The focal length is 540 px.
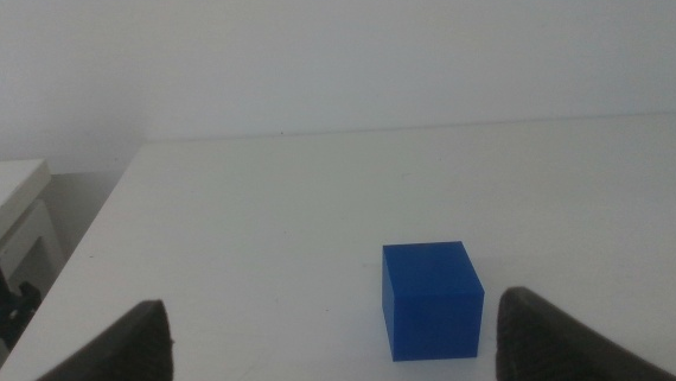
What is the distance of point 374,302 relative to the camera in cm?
37.0

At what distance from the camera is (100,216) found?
487 mm

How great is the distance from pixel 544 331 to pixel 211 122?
56.1 centimetres

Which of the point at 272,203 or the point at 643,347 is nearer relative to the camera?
the point at 643,347

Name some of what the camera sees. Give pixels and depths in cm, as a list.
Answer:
- blue cube (431,299): 29.6 cm

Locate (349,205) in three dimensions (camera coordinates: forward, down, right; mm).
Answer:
(487, 14, 10)

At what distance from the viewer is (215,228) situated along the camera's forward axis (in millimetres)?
461

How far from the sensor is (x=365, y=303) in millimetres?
371

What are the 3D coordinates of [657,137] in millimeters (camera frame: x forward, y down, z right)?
(584, -56, 338)

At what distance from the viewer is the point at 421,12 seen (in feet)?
1.882

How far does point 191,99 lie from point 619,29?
475mm

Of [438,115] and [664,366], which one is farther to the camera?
[438,115]

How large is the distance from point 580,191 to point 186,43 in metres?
0.418

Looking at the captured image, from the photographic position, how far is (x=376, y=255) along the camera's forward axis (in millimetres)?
418

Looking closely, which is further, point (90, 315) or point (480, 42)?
point (480, 42)

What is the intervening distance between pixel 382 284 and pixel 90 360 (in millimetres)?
276

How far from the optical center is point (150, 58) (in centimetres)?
57.9

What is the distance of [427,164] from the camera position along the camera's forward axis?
1.808 feet
